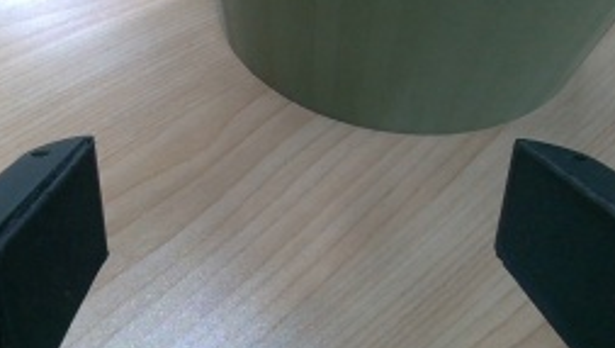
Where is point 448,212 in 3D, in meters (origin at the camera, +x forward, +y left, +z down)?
(0.181, -0.047, 0.013)

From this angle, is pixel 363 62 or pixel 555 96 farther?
pixel 555 96

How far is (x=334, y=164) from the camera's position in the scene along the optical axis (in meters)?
0.190

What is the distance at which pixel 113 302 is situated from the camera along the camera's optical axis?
0.507 feet

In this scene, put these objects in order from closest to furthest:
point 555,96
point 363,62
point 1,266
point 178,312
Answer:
point 1,266, point 178,312, point 363,62, point 555,96

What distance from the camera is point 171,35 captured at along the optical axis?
0.741ft

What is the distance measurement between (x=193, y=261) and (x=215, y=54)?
9.6cm

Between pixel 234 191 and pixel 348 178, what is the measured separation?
40mm

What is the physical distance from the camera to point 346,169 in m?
0.189

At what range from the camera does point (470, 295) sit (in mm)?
164

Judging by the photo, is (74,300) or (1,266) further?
(74,300)

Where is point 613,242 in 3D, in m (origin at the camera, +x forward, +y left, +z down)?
(0.079, -0.044, 0.010)

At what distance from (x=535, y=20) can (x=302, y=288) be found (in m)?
0.105

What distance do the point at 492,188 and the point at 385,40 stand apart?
2.58 inches

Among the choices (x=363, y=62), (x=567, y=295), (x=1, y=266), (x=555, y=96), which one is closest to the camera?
(x=1, y=266)

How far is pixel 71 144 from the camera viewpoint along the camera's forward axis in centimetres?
9.5

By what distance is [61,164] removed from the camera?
89 millimetres

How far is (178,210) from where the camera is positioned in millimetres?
175

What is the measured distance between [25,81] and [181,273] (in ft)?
0.363

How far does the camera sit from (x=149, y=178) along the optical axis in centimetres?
18.2

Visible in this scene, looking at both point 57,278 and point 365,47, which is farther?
point 365,47

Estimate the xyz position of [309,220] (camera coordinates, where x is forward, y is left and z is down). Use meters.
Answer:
(0.176, 0.000, 0.015)

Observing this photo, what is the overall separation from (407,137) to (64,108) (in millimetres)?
131
